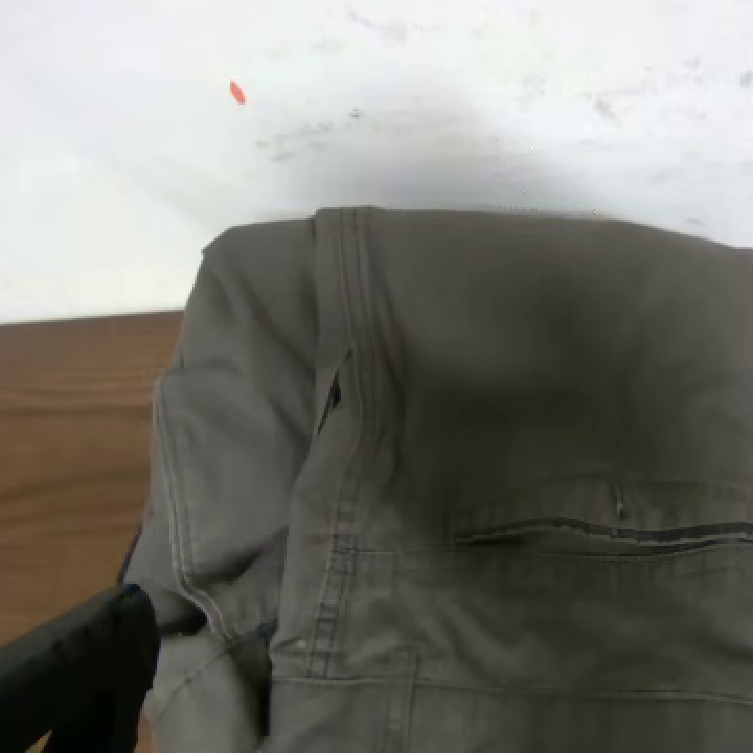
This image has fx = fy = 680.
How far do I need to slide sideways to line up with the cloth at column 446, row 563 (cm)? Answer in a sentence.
Compared with the fingertips, the cloth at column 446, row 563 sits off to the side by 1.2 centimetres to the left.
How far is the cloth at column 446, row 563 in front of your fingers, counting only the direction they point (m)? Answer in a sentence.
Looking down the gripper's axis, the fingertips are behind the cloth at column 446, row 563 by 0.146 metres.
